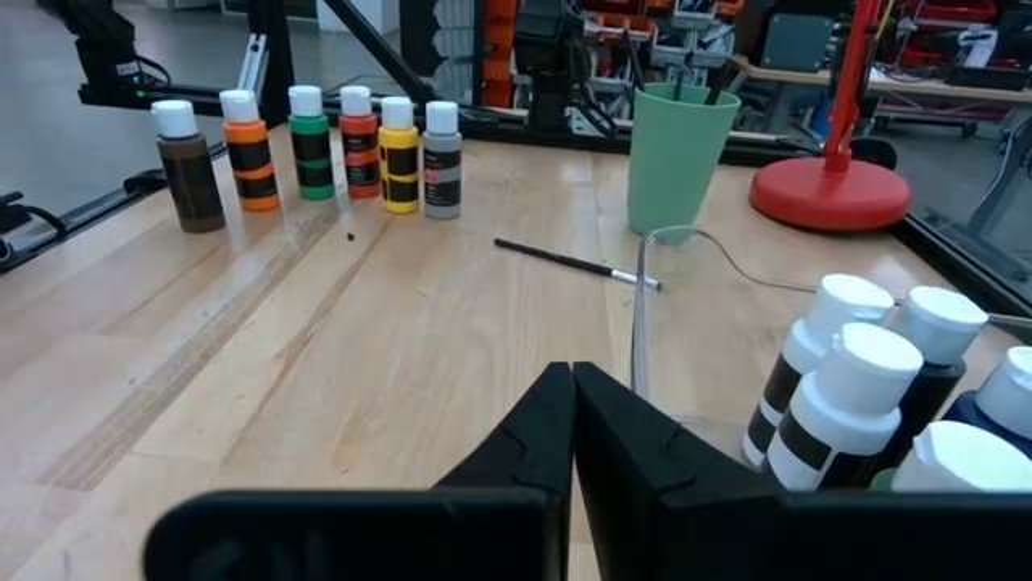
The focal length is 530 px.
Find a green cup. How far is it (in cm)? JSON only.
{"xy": [682, 128], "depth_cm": 41.7}
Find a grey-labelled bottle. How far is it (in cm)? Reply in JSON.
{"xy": [442, 137], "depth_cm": 45.4}
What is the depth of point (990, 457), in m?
0.140
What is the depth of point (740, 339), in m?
0.361
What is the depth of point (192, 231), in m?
0.429
